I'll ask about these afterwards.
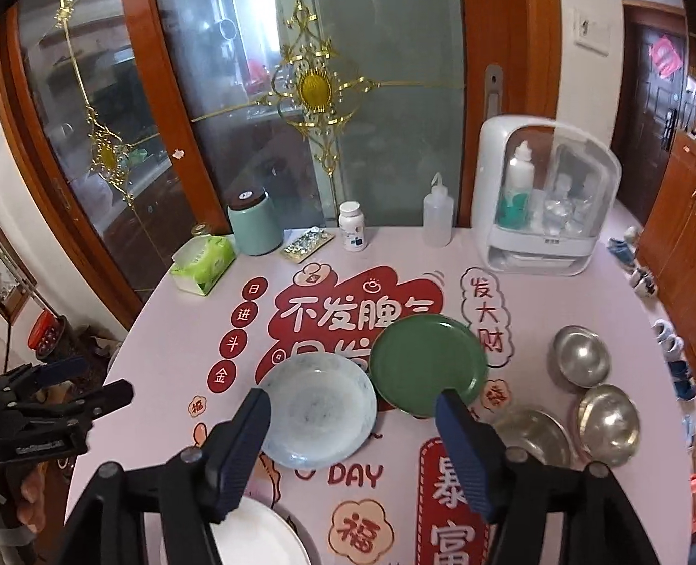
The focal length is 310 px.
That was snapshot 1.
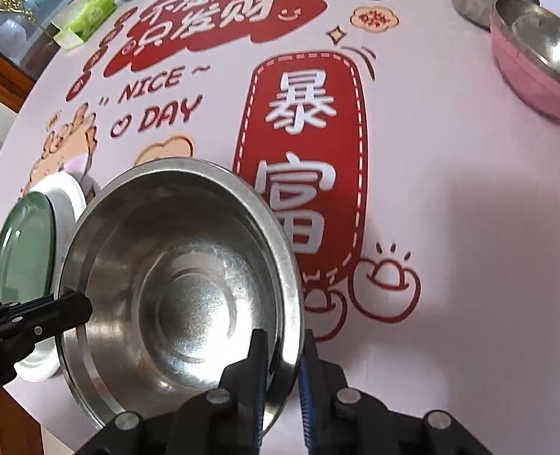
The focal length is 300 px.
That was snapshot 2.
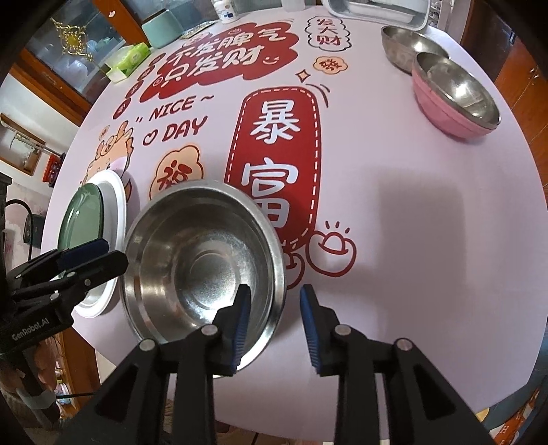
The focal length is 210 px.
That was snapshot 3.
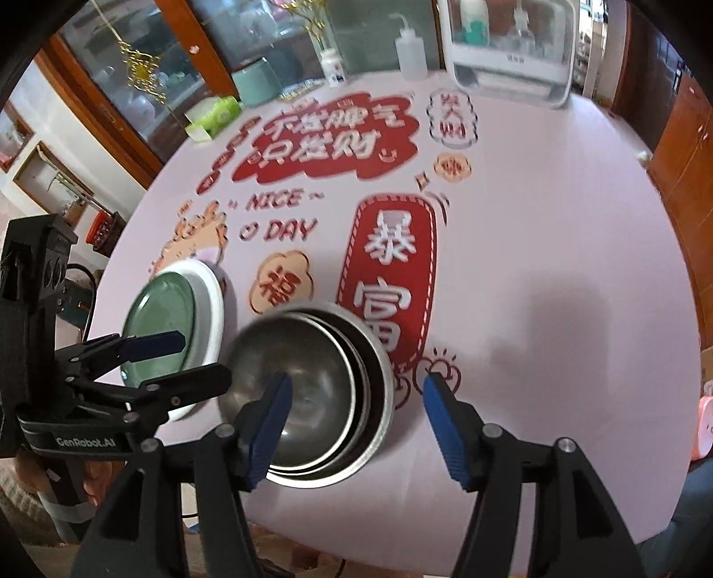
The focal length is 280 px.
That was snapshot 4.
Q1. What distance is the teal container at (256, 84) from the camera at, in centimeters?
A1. 48.5

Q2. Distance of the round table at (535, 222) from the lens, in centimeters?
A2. 25.9

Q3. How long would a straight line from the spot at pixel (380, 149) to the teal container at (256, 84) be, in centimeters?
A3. 46.0

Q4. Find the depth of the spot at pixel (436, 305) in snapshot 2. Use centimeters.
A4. 15.3

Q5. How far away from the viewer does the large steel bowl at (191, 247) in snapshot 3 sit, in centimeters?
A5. 19.0

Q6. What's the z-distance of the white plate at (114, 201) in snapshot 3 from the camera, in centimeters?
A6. 21.5

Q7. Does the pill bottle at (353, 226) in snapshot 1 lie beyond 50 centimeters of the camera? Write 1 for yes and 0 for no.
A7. 1

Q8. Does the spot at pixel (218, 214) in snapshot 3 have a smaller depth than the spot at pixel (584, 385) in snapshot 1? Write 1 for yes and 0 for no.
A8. 1

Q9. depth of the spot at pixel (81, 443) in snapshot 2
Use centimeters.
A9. 17.7

